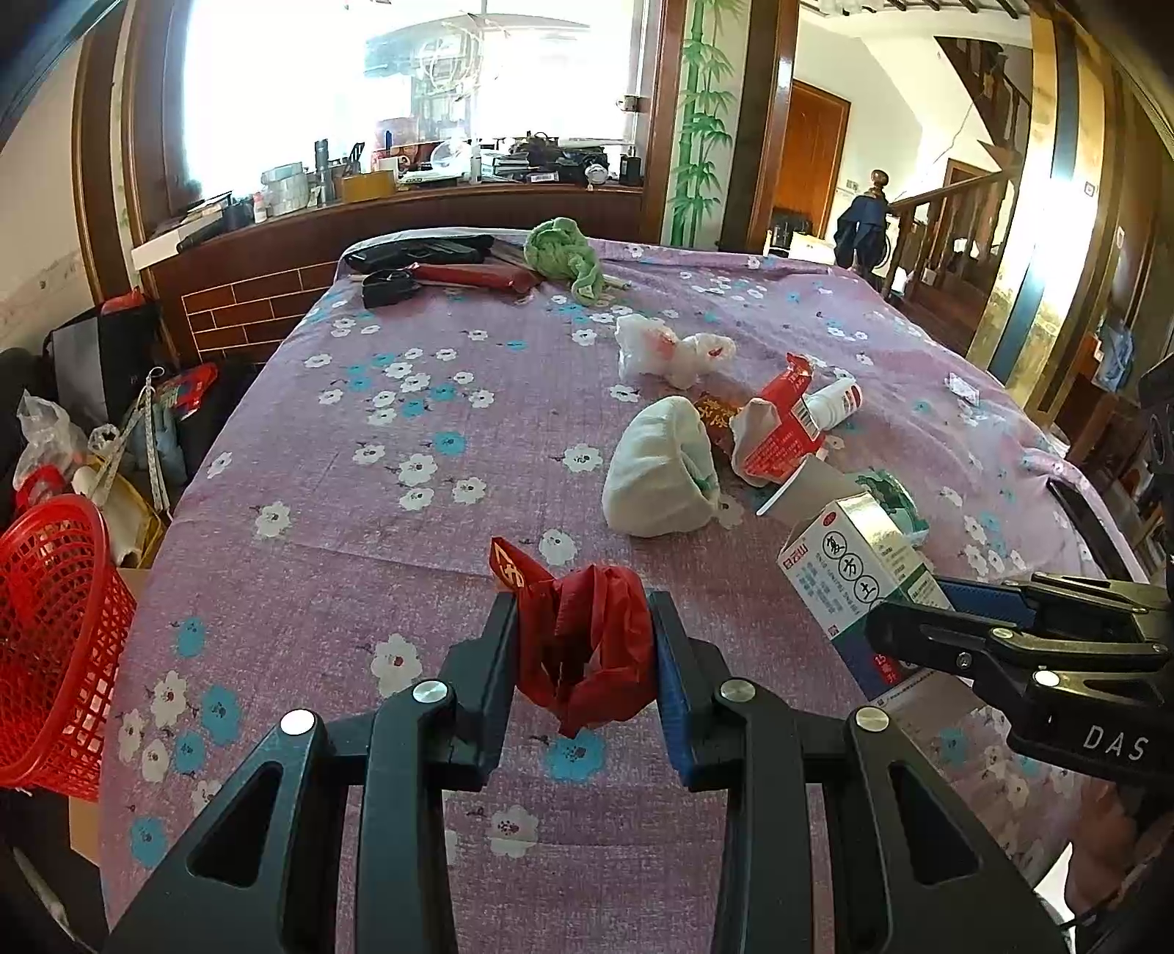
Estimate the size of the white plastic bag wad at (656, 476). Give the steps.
Actual size: about 5.8 cm
Edge pixels: (643, 409), (668, 532)
Size in pixels = sqrt((668 - 643)^2 + (532 - 409)^2) = 126 px
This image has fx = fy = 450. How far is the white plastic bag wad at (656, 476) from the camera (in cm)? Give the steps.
Distance = focal length * actual size / size in pixels = 450 * 5.8 / 126 = 20.7 cm
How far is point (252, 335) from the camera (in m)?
0.772
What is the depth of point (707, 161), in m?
0.828
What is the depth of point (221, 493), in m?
0.212
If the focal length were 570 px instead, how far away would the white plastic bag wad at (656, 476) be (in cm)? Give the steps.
Distance = focal length * actual size / size in pixels = 570 * 5.8 / 126 = 26.2 cm
